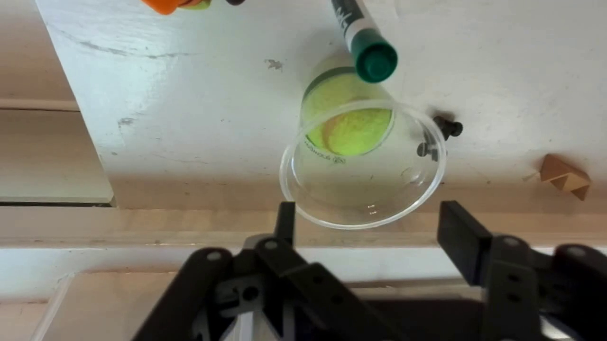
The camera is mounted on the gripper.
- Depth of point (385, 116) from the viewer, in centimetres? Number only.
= 22.7
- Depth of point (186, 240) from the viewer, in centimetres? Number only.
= 29.7
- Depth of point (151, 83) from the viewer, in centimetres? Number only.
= 26.8
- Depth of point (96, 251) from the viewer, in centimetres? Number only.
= 28.6
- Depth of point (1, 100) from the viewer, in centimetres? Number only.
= 48.7
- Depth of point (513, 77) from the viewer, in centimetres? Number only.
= 28.3
